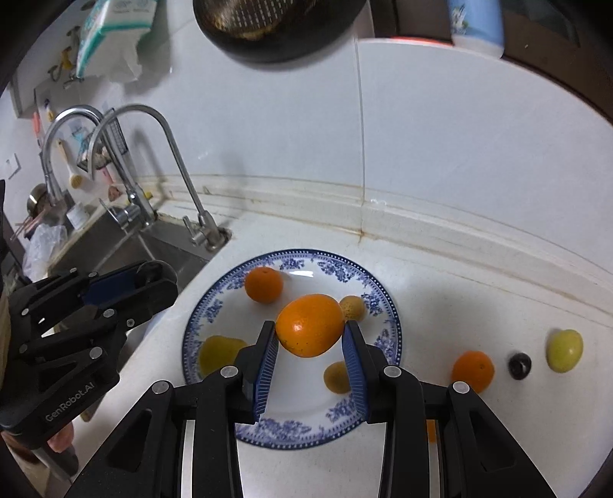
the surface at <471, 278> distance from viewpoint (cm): 23.7
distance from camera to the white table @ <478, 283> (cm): 23.1
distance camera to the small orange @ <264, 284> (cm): 23.7
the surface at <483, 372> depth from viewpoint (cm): 13.9
